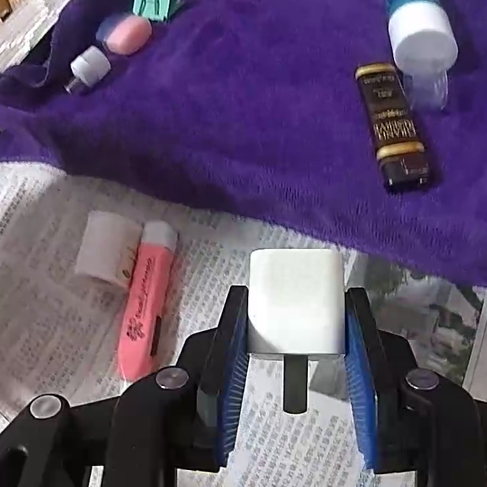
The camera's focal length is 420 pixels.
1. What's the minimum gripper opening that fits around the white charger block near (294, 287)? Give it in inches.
1
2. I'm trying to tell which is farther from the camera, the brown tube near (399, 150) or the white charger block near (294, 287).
brown tube
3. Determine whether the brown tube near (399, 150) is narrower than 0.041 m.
Yes
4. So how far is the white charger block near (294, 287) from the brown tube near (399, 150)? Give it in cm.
11
